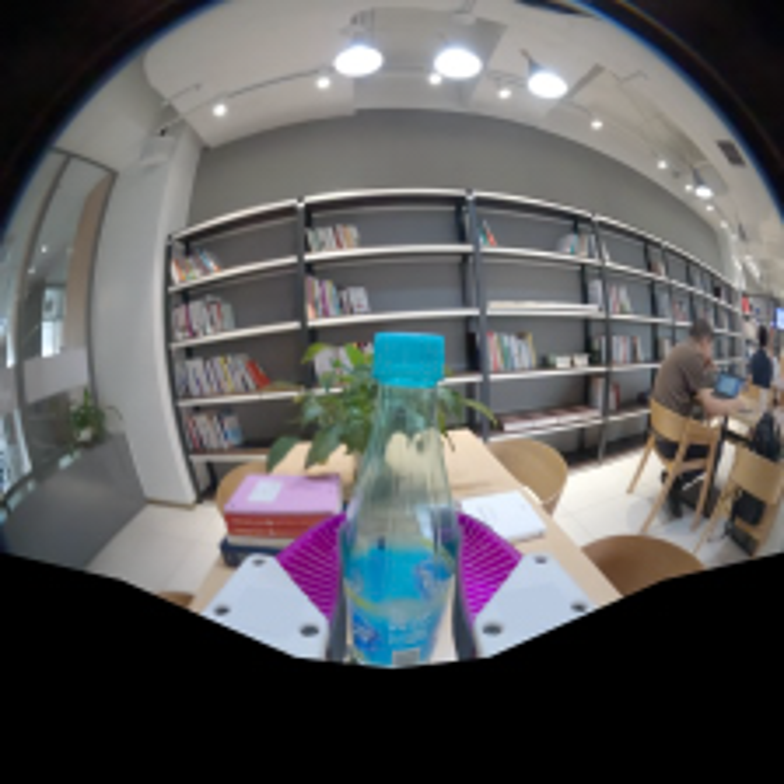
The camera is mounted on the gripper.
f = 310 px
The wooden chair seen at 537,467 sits 35.9 inches from the camera.
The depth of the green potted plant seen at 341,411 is 24.4 inches.
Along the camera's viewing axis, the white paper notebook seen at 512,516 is 21.2 inches out.
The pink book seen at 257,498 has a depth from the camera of 18.9 inches.
